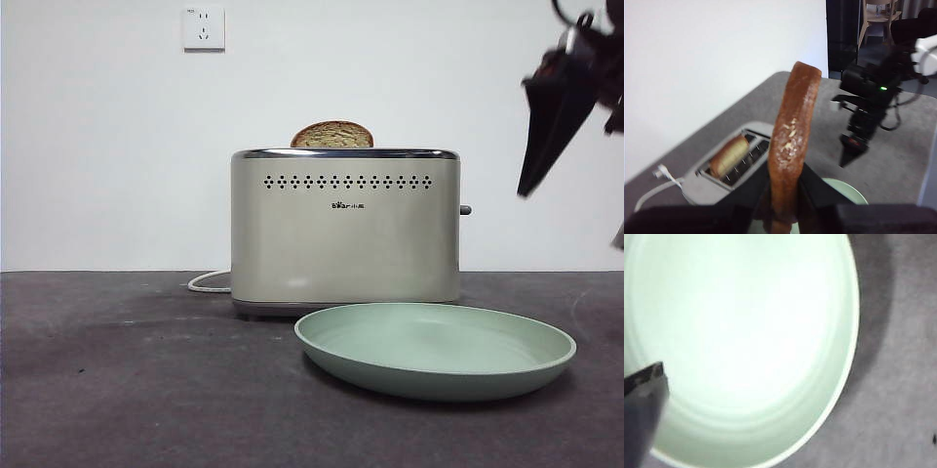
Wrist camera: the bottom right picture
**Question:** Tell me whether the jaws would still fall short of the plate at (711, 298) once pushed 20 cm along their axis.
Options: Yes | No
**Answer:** No

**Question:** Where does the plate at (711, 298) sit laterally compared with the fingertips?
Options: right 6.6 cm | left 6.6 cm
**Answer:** left 6.6 cm

